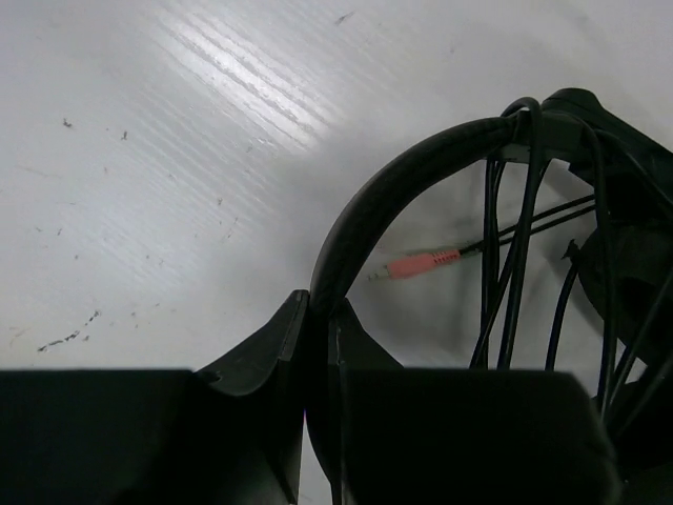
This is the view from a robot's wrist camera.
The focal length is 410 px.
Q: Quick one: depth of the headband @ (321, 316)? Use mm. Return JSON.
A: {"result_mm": 119}
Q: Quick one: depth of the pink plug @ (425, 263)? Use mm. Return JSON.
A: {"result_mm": 203}
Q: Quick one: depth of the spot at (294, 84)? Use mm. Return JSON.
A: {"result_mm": 184}
